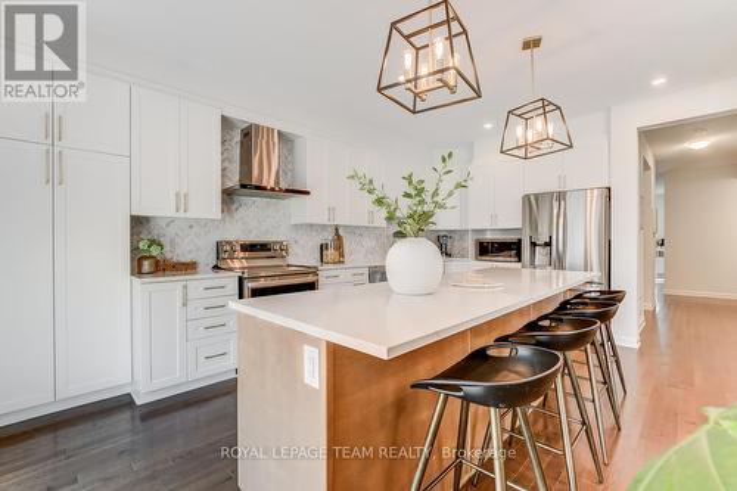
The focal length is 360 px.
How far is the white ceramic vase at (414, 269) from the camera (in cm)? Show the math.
Opposite edges: (385, 266), (444, 266)
Actual span ≈ 29.6 cm
Apparent span = 444 - 385 = 59 px
Depth = focal length * actual span / apparent span = 360 * 29.6 / 59 = 180.6 cm
